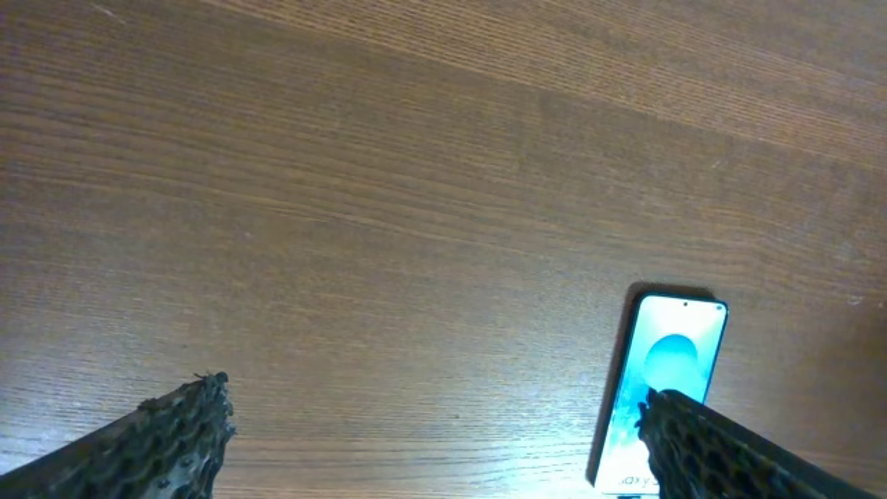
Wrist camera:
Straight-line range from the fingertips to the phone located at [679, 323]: 0.28 m.
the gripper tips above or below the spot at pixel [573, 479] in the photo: Above.
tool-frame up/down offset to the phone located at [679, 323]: 0.12 m down.
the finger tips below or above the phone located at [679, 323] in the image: Below.
